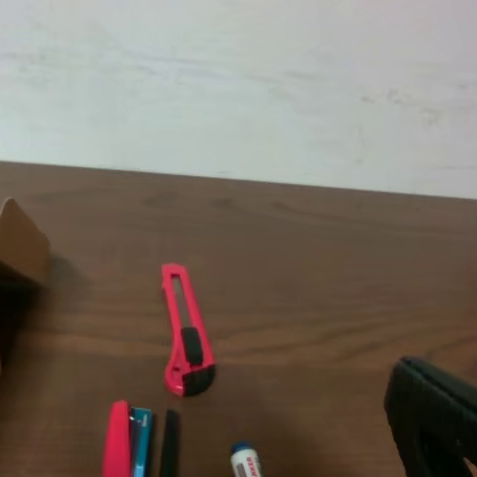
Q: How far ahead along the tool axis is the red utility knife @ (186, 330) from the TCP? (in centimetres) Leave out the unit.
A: 20.2
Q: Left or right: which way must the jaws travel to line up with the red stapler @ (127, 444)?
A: left
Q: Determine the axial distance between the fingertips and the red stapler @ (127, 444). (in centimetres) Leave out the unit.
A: 9.7
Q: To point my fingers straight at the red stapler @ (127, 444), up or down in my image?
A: down
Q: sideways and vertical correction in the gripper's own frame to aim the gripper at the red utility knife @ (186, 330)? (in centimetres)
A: right 0.4, then down 13.4
